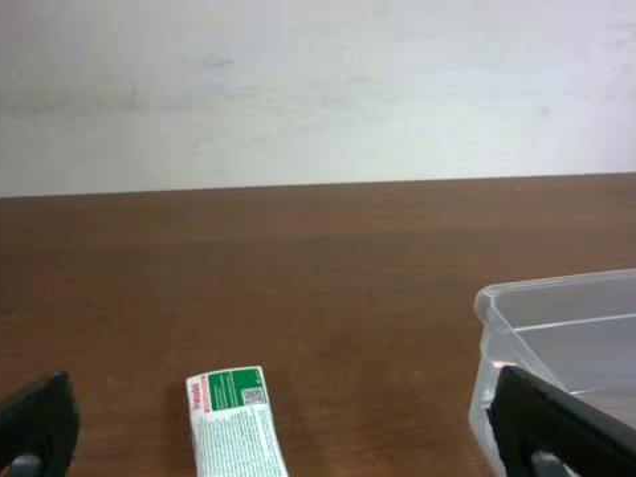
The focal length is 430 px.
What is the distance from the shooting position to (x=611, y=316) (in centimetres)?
27.9

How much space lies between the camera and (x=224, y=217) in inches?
21.05

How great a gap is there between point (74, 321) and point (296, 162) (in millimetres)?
357

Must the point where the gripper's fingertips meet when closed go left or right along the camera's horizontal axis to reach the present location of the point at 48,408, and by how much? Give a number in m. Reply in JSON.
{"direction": "left", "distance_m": 0.046}

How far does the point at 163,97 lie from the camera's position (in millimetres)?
542

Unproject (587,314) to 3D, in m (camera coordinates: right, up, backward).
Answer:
(0.165, -0.047, -0.274)

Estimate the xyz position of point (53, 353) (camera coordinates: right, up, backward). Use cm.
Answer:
(-21.1, -9.1, -32.7)

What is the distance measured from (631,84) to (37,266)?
793mm

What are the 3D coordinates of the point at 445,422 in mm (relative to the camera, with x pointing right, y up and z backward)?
(84, -122, -290)

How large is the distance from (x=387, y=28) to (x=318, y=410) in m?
0.465

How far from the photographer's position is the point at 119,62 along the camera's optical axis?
51.6 centimetres

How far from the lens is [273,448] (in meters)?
0.230

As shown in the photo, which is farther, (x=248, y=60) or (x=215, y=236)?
(x=248, y=60)

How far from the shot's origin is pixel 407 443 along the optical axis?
274 mm

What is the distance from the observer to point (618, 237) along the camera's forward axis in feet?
1.690

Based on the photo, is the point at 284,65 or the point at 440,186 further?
the point at 440,186

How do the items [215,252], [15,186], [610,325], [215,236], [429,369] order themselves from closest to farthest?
1. [610,325]
2. [429,369]
3. [215,252]
4. [215,236]
5. [15,186]

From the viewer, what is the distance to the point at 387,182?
2.108 feet

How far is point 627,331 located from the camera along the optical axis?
0.291m

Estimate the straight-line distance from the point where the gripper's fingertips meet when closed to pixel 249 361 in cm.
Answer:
24.7

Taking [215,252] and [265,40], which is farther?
[265,40]

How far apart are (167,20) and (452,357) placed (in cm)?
48.3

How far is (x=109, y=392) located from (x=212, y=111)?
0.383 meters

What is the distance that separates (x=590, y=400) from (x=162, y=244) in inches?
16.36

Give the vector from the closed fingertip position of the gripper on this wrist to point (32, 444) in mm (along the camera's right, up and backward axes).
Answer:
(-45, -4, 20)

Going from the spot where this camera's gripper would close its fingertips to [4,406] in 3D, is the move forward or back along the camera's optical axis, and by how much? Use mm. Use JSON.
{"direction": "back", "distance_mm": 24}

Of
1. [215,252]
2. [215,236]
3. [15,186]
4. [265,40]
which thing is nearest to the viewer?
[215,252]
